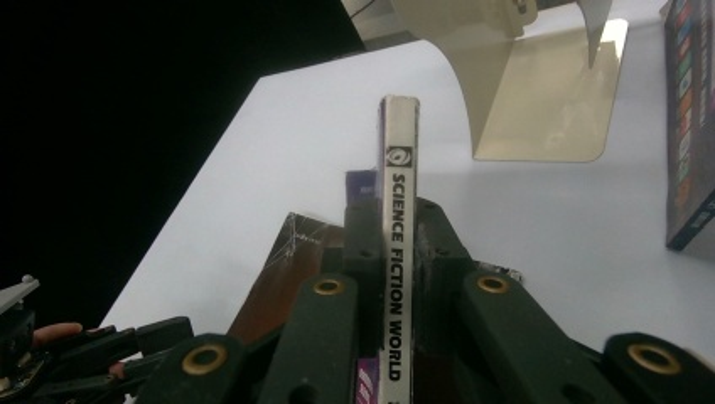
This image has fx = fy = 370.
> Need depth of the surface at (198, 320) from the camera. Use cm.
Its depth is about 35.5 cm.
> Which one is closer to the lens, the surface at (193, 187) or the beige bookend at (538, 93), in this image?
It's the beige bookend at (538, 93).
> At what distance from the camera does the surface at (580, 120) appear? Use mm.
Approximately 253 mm.
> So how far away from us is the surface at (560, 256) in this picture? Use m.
Close to 0.213 m.
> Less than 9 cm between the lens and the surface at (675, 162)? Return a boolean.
false
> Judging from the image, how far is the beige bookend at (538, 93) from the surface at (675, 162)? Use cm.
Estimated: 11.1 cm.
